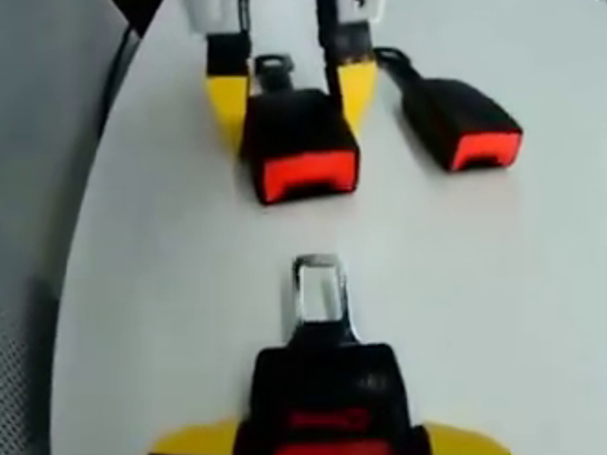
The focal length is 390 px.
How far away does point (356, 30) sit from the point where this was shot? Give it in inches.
7.0 in.
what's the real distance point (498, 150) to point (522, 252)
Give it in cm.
6.0 cm.
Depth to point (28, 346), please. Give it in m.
0.145 m.
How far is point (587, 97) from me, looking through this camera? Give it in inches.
11.3 in.
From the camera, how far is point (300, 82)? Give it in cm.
26.5 cm.
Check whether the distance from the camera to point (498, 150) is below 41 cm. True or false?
True.
